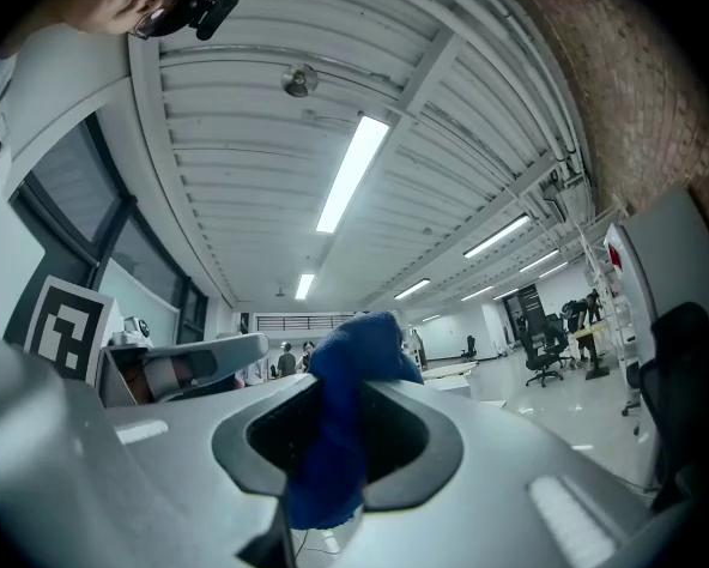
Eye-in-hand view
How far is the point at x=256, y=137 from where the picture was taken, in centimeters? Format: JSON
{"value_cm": 106.2}
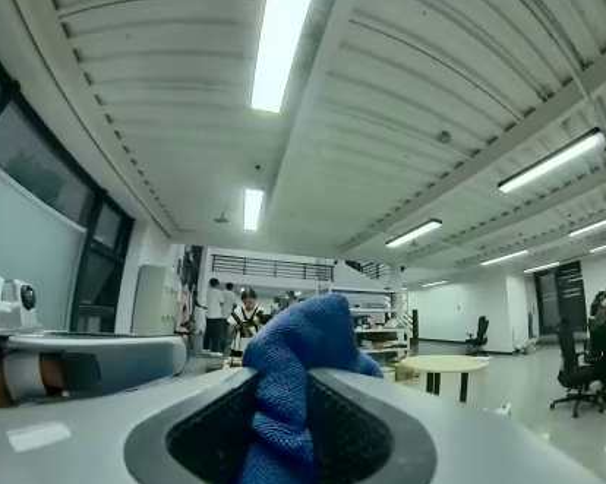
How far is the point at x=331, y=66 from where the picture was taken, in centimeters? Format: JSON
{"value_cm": 130.8}
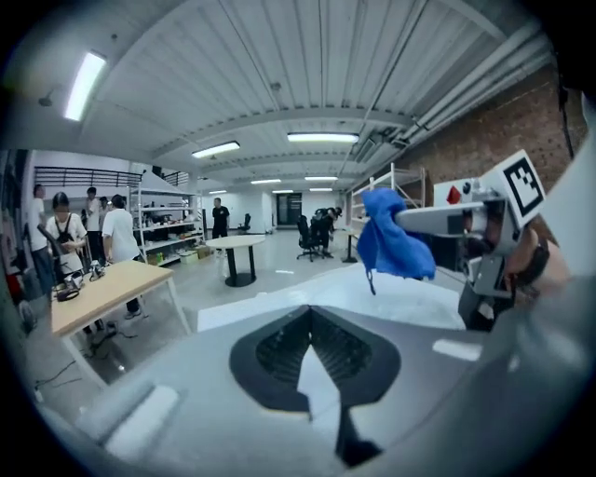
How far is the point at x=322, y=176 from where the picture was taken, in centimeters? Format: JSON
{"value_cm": 458.8}
